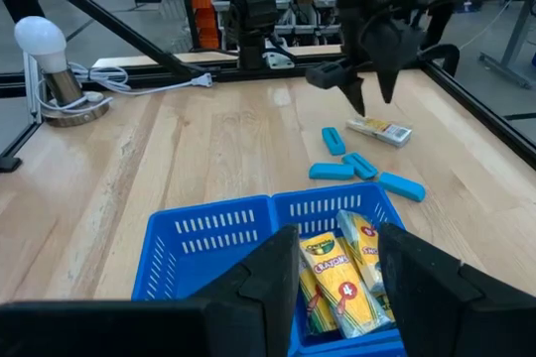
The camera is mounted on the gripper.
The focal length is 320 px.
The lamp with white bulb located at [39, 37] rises 15 centimetres from the table.
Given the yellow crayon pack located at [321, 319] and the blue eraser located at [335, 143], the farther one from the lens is the blue eraser.
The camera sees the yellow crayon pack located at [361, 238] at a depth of 29 centimetres.
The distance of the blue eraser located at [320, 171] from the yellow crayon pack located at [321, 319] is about 21 centimetres.
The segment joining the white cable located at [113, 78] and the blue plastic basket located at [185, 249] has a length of 45 centimetres.
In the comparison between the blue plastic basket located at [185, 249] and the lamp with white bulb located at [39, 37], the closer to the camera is the blue plastic basket.
